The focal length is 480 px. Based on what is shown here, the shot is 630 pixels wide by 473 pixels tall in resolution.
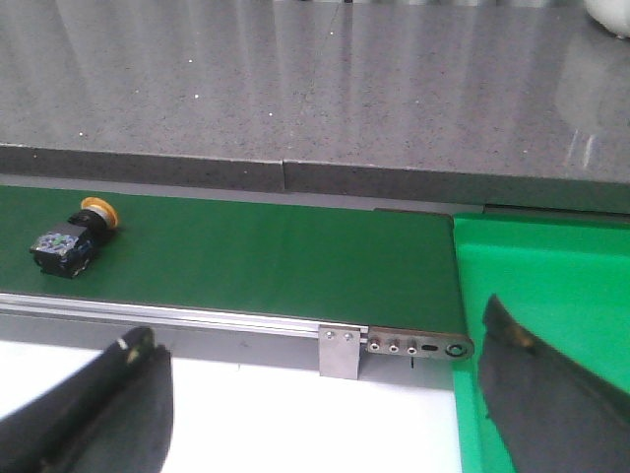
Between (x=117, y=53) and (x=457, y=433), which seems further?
(x=117, y=53)

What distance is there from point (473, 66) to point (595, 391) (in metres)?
0.73

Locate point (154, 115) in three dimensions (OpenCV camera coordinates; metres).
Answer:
(-0.198, -0.137, 0.611)

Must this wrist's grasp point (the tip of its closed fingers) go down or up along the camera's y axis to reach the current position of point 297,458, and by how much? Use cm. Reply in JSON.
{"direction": "down", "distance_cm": 14.7}

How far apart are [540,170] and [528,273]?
0.11m

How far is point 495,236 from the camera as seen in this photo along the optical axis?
0.55 meters

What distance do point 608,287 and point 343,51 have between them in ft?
1.68

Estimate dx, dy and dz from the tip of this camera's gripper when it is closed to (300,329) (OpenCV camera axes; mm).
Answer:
(-12, 53, 276)

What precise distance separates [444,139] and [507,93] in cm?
16.7

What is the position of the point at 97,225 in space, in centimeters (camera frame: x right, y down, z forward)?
(-19.6, 0.0, 44.8)

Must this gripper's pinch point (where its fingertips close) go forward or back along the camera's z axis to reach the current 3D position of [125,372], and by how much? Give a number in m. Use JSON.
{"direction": "back", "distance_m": 0.024}

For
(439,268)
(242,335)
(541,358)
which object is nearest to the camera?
(541,358)

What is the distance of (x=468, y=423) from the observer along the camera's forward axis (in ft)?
1.19

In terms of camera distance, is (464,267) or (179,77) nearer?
(464,267)

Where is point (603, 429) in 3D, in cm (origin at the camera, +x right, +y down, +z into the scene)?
(4.1, 2.9, 6.9)

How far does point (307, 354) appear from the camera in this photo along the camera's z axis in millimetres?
447

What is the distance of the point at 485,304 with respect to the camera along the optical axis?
48.9cm

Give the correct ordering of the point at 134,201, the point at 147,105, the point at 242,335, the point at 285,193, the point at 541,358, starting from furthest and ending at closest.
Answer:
the point at 147,105, the point at 285,193, the point at 134,201, the point at 242,335, the point at 541,358

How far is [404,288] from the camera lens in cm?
41.2

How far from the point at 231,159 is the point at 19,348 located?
0.27 metres

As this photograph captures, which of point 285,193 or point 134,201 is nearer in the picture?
point 134,201

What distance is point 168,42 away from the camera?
2.687 feet

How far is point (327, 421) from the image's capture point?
15.63 inches

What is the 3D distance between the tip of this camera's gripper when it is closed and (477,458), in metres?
0.28

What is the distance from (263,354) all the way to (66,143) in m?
0.34

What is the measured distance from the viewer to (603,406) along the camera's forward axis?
0.07m

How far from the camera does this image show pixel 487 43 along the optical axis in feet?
2.64
